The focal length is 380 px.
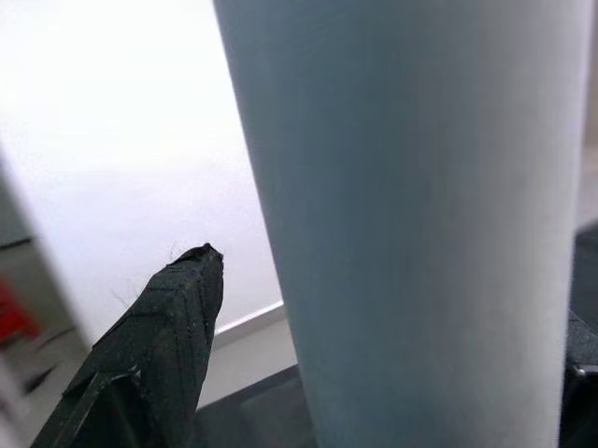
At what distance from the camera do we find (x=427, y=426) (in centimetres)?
6.1

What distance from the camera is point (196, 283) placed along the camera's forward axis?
8.4 cm

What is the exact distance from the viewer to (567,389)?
6.1 cm

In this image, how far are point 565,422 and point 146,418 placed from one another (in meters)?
0.070

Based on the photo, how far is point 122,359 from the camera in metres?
0.062

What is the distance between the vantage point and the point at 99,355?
0.064 meters

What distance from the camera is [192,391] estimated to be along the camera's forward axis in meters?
0.076

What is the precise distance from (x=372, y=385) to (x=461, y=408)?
0.014 metres

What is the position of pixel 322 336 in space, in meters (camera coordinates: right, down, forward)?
(0.004, 0.020, 0.064)

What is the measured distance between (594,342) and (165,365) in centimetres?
7.3

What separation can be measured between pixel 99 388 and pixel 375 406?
0.045m

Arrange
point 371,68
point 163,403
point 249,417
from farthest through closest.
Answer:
1. point 249,417
2. point 163,403
3. point 371,68

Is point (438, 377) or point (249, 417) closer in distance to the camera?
point (438, 377)

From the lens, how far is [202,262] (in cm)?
9.3

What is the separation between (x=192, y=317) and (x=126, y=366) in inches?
0.74

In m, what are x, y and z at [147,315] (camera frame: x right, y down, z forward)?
(-0.029, 0.019, 0.072)

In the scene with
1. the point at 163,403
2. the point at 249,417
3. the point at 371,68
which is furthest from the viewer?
the point at 249,417

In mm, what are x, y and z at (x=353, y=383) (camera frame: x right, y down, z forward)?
(9, 28, 63)

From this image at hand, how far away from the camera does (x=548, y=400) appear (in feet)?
0.200

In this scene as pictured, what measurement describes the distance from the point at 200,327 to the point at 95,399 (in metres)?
0.027

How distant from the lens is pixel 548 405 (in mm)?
61

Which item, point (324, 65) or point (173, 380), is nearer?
point (324, 65)

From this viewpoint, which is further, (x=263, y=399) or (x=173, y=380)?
(x=263, y=399)
